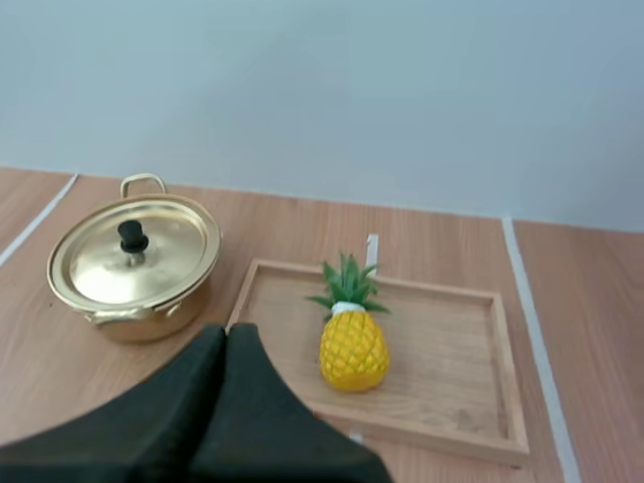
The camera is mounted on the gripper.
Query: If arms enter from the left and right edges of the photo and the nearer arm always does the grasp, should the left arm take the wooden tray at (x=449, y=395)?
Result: no
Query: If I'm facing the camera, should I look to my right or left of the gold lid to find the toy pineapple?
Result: left
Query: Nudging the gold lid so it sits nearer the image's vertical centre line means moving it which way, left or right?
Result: right
